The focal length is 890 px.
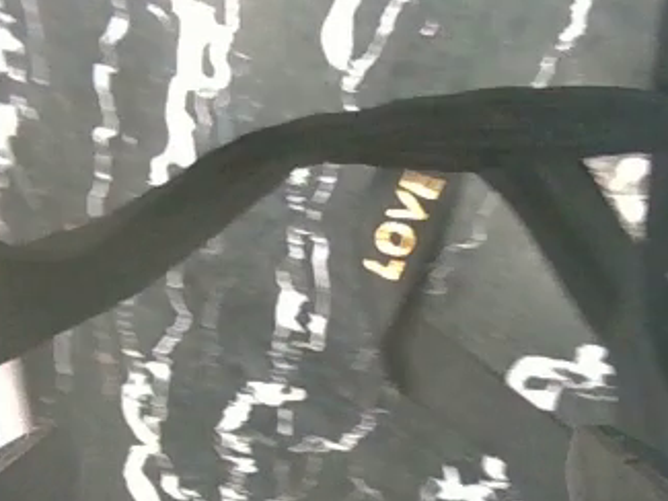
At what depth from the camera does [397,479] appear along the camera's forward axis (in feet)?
1.05

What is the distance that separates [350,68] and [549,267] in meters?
0.09

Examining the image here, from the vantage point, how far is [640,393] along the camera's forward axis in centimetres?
26.0

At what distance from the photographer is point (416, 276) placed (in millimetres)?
290

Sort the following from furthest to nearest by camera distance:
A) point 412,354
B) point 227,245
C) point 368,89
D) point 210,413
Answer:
point 210,413
point 227,245
point 412,354
point 368,89

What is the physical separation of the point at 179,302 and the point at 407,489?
4.53 inches

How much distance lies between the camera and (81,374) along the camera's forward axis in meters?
0.40

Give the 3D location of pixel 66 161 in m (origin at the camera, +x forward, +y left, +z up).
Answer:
(0.362, 0.107, 0.035)

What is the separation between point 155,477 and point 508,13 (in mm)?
256

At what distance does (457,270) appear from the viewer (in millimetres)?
282

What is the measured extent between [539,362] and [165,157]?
0.15m

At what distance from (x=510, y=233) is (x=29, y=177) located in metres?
0.21

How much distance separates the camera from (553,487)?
285mm

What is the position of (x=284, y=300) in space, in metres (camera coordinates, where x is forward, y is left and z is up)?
(0.323, 0.018, -0.019)

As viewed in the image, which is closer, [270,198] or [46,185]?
[270,198]

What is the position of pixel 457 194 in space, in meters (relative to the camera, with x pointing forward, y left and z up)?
(0.274, -0.037, 0.017)

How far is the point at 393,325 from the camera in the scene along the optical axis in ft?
0.99

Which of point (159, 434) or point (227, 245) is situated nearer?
point (227, 245)

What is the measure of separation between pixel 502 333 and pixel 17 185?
0.22 meters

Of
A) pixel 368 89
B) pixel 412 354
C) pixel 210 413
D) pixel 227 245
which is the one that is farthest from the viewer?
pixel 210 413

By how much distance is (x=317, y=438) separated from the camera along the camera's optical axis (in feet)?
1.10

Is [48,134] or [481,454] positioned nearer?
[481,454]

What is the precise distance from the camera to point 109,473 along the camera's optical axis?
1.353 feet
